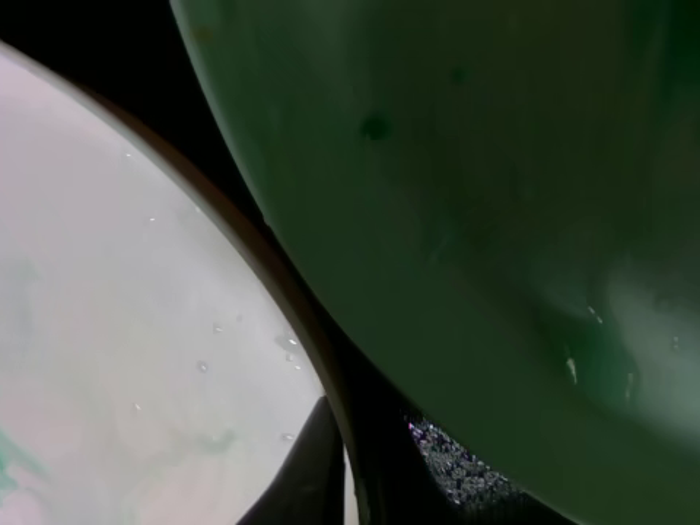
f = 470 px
farther object (the spot at pixel column 589, row 153 | the spot at pixel column 236, row 420):
spot at pixel column 236, row 420
the spot at pixel column 445, row 461 vs the spot at pixel column 604, row 209 depth delta (cm):
2.9
nearer to lens (the spot at pixel column 467, row 92 / the spot at pixel column 118, row 349):
spot at pixel column 467, row 92
the spot at pixel column 69, row 407 distance from lens (cm):
12.6
3D dist the spot at pixel column 69, row 407 to the spot at pixel column 467, row 92 (cm):
12.7
d(the spot at pixel column 445, row 461, the spot at pixel column 118, row 349) (cm):
7.9
